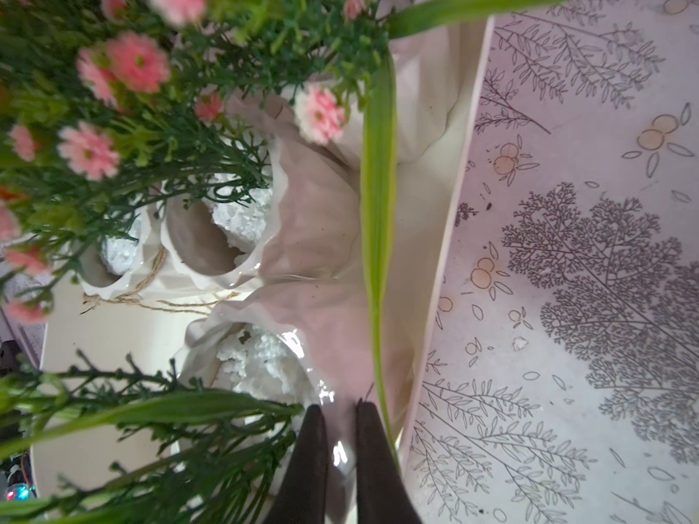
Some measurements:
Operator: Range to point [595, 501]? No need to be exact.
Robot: 0.15 m.
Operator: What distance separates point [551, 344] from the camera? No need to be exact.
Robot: 0.16 m.
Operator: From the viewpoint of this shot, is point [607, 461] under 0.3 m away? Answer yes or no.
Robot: Yes.
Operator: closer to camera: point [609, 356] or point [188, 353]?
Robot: Point [188, 353].
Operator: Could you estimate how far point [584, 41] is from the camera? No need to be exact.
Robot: 0.15 m.
